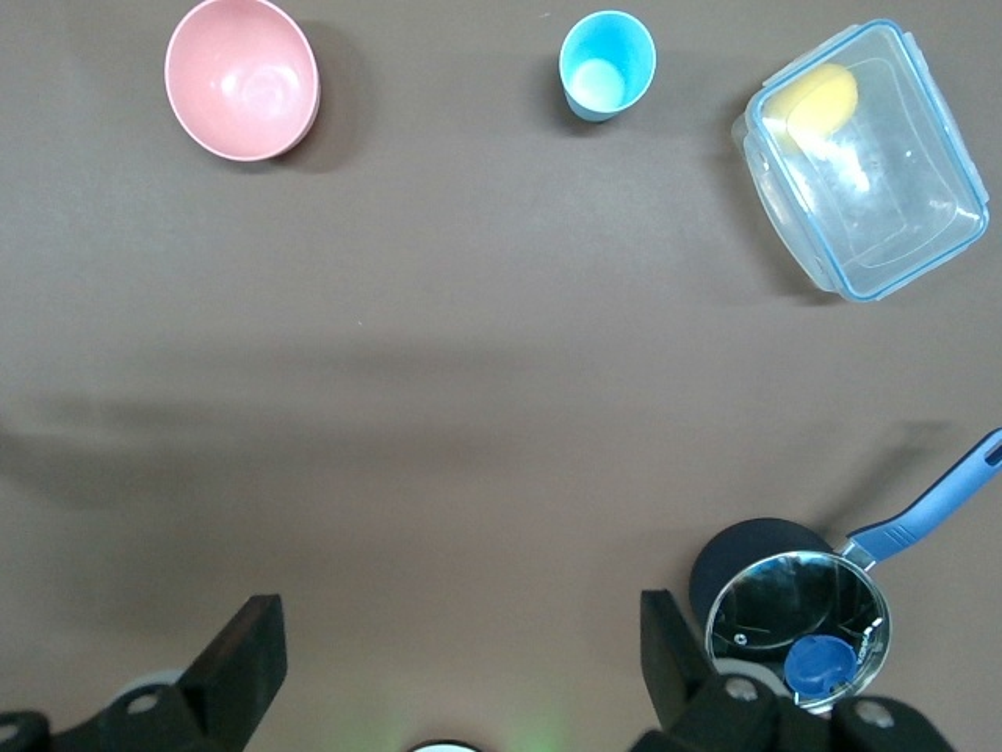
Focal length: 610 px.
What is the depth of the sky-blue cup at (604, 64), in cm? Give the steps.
Real span ≈ 8.6 cm
Edges: (562, 79), (654, 48)
Span in the image = √((654 - 562)² + (79 - 48)²) = 97 px
Depth = focal length · real span / span in the image = 610 · 8.6 / 97 = 54.1 cm
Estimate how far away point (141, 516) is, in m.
0.658
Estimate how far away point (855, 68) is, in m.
0.494
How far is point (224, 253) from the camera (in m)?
0.602
